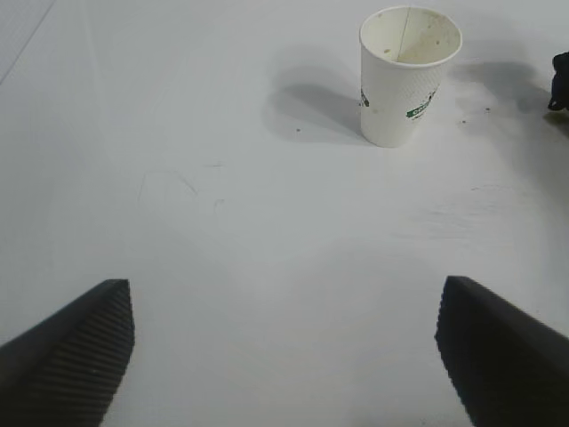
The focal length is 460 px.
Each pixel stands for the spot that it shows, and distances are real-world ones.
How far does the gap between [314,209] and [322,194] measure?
2.0cm

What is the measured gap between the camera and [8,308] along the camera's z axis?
1.287 ft

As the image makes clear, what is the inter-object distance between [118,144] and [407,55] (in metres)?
0.322

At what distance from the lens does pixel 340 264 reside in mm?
415

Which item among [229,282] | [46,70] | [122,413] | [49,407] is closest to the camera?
[49,407]

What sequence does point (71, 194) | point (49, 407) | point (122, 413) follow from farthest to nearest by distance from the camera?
point (71, 194)
point (122, 413)
point (49, 407)

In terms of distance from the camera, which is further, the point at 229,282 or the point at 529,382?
the point at 229,282

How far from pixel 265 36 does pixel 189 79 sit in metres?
0.123

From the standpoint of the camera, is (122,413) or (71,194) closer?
(122,413)

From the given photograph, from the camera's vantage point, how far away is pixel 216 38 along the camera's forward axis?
0.601 m

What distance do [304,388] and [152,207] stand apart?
0.222 m

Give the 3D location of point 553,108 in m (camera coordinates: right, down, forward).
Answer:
(0.290, -0.102, 0.509)

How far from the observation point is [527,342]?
0.087m

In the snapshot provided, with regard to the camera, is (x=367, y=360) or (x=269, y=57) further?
(x=269, y=57)

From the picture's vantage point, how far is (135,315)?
389 mm

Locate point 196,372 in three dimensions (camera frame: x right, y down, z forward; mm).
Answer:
(-74, 135, 363)

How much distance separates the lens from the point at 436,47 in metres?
0.447

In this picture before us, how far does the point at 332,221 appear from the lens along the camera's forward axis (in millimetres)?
442

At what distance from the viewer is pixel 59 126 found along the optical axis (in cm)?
51.1

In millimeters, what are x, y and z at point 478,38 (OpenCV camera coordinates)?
(246, -212, 603)

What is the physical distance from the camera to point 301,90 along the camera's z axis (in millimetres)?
547

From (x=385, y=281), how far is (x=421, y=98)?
17.4 cm

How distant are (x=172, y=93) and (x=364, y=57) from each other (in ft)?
0.796
